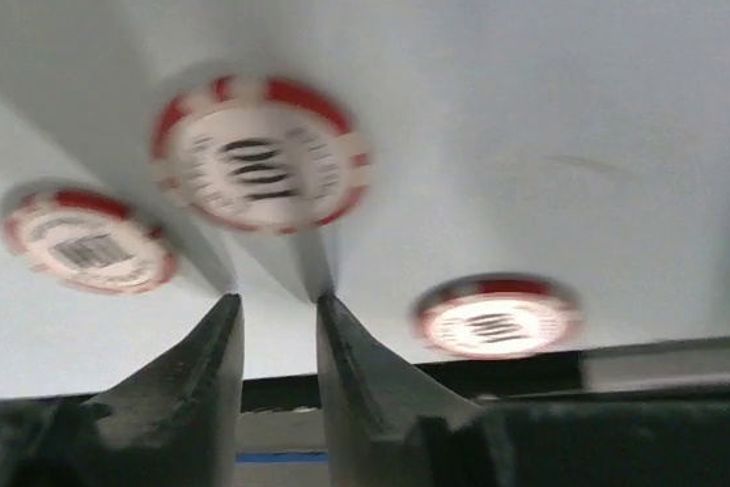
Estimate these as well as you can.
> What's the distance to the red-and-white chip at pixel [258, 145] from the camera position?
10.1 centimeters.
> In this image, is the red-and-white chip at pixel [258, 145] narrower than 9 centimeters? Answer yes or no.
Yes.
